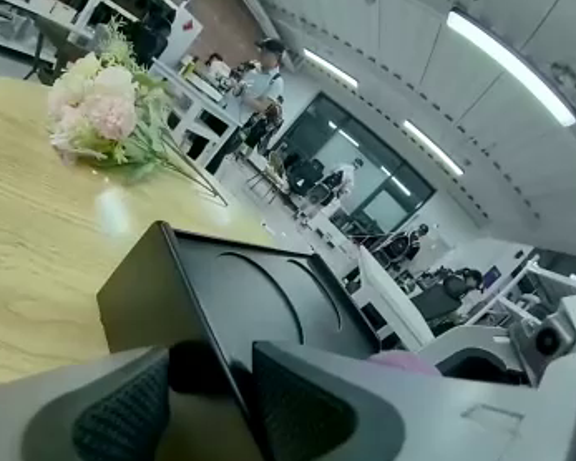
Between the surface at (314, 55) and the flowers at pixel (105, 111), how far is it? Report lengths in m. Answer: 5.27 m.
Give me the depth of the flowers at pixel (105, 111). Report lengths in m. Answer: 0.17 m.
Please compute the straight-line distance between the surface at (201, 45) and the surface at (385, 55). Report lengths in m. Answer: 3.02 m.
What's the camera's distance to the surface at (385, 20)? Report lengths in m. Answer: 2.63 m.
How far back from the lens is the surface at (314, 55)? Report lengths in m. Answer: 4.31 m.
